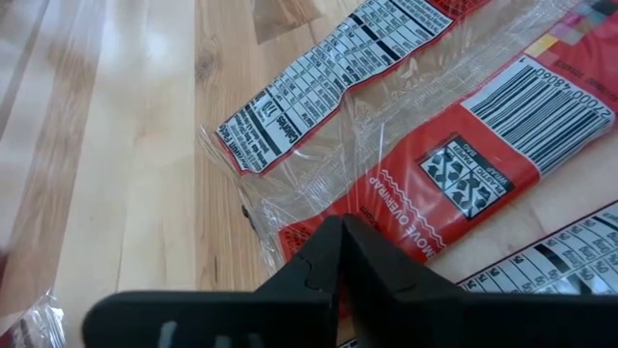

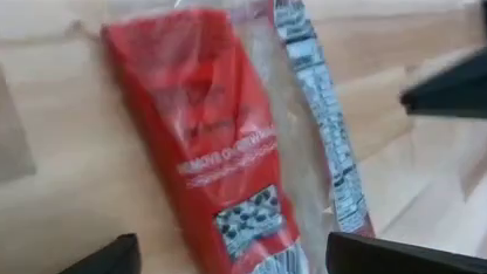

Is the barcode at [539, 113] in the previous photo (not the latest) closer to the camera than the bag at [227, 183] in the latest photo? yes
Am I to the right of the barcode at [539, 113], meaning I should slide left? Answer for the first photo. no
